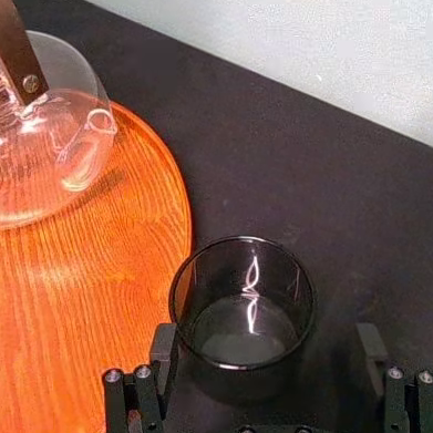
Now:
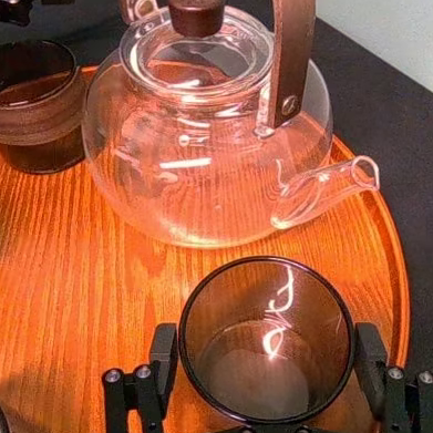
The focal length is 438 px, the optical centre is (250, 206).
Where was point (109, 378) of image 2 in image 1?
on the gripper
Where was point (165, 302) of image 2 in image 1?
out of view
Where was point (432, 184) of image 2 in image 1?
[218, 130]
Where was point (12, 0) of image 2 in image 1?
out of view
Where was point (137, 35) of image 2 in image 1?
out of view
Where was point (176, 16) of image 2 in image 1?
out of view
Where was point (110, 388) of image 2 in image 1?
on the gripper
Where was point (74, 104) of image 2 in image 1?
out of view
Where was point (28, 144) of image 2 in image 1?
out of view
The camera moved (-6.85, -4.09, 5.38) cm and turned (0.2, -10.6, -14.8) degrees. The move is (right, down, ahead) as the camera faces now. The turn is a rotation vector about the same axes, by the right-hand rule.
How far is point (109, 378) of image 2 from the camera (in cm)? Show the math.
Match in image 1: it moves with the camera, so can't triangulate
Depth by eye: about 15.0 cm
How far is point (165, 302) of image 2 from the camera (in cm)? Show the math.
Match in image 1: out of view, so can't triangulate
Depth by eye: about 23.3 cm
